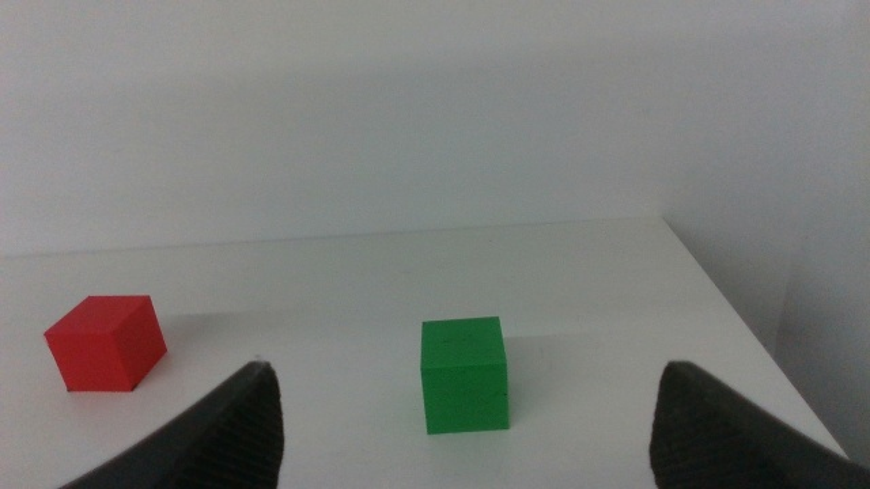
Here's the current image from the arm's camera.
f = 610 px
Suppose the robot is aiming for the red cube at pixel (106, 345) but is positioned above the green cube at pixel (464, 360) by mistake. To fix this, should it move left or right? left
Moving from the red cube at pixel (106, 345) to the green cube at pixel (464, 360), does the horizontal pixel coordinate increase? yes
